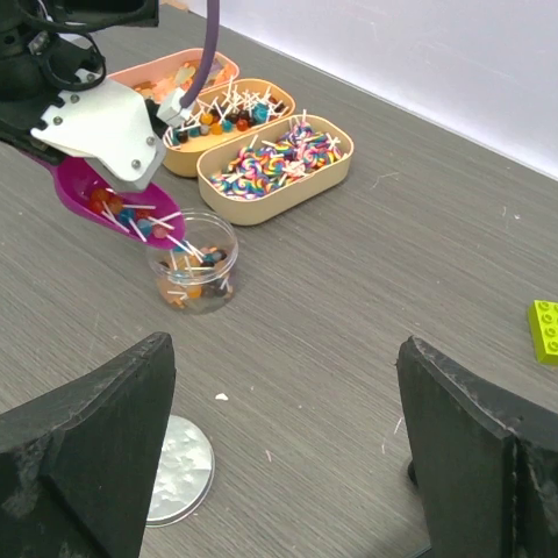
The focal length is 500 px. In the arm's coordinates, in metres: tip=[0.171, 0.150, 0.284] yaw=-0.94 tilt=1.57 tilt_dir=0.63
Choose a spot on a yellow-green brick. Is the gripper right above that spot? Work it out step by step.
Yellow-green brick: at (556, 349)
Spot straight below the gripper: (258, 554)
Error right in the picture ≈ 0.269 m
Error up in the picture ≈ 0.172 m
Picture right, in the arm's axes = (cos(yaw), sin(yaw)) = (cos(-0.94), sin(-0.94)) = (0.590, -0.808)
Picture up, in the arm's axes = (-sin(yaw), cos(yaw)) = (0.808, 0.590)
Move = error right × picture right + error up × picture up = 0.269 × (0.590, -0.808) + 0.172 × (0.808, 0.590) = (0.298, -0.116) m
Goal = tip + move = (0.171, 0.150) + (0.298, -0.116) = (0.469, 0.034) m
Length of the move = √(0.298² + (-0.116)²) = 0.320 m
Lined up (within 0.02 m)? 0.320 ≥ 0.02, so no
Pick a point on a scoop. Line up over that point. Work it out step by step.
Scoop: at (77, 177)
Spot straight below the gripper: (258, 554)
Error right in the picture ≈ -0.149 m
Error up in the picture ≈ 0.219 m
Picture right, in the arm's axes = (cos(yaw), sin(yaw)) = (cos(-0.94), sin(-0.94)) = (0.590, -0.808)
Picture up, in the arm's axes = (-sin(yaw), cos(yaw)) = (0.808, 0.590)
Move = error right × picture right + error up × picture up = -0.149 × (0.590, -0.808) + 0.219 × (0.808, 0.590) = (0.089, 0.250) m
Goal = tip + move = (0.171, 0.150) + (0.089, 0.250) = (0.260, 0.400) m
Length of the move = √(0.089² + 0.250²) = 0.265 m
Already lined up (within 0.02 m)? 0.265 ≥ 0.02, so no
